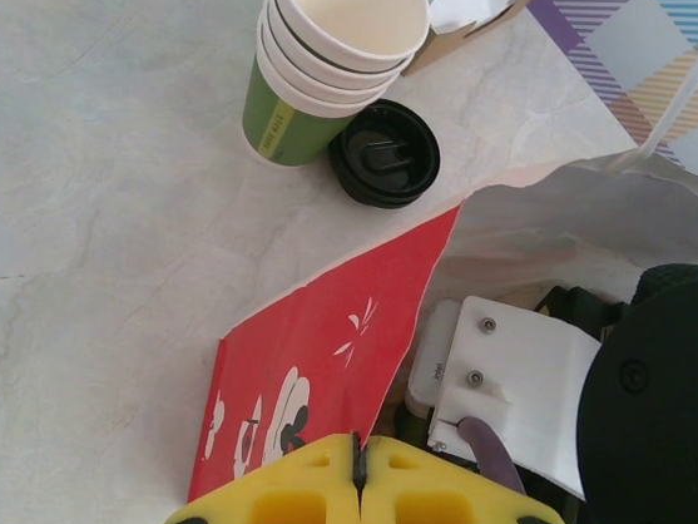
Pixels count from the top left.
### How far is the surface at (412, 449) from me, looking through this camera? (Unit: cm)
8 centimeters

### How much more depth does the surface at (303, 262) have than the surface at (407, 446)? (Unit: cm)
29 centimeters

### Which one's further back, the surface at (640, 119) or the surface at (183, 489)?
the surface at (640, 119)

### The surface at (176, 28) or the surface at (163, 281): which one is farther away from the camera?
the surface at (176, 28)

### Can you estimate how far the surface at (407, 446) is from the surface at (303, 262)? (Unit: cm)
30 centimeters

